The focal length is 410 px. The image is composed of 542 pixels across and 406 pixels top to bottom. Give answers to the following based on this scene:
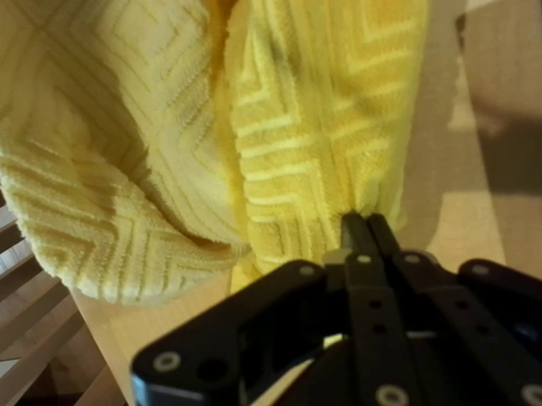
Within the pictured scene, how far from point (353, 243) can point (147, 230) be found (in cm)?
11.8

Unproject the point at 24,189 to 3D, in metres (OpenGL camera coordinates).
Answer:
(-0.110, 0.006, -0.192)

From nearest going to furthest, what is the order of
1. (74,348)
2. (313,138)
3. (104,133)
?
(313,138) < (104,133) < (74,348)

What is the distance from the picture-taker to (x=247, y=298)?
109mm

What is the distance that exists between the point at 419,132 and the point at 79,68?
0.176 metres

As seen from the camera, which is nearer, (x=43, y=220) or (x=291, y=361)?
(x=291, y=361)

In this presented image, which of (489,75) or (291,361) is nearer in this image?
(291,361)

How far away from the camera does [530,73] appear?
0.195 metres

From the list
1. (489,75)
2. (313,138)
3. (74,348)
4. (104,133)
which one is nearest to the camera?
(313,138)

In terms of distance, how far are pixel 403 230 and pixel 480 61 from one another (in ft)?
0.324

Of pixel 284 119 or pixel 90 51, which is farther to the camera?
pixel 90 51

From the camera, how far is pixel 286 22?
0.503ft

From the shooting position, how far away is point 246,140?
0.179 metres

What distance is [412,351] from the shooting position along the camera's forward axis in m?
0.087

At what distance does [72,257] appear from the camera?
0.206 metres

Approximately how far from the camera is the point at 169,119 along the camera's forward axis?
21.0 centimetres

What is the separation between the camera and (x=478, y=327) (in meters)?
0.088

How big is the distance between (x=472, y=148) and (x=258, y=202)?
11.9cm

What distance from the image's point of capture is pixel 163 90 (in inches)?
8.15

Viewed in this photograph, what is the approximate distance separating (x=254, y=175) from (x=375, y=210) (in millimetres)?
54

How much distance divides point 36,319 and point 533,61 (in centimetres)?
53.4

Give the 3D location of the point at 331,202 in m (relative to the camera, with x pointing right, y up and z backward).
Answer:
(0.025, 0.000, -0.168)

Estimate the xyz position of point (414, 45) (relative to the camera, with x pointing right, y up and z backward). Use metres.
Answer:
(0.054, 0.059, -0.153)
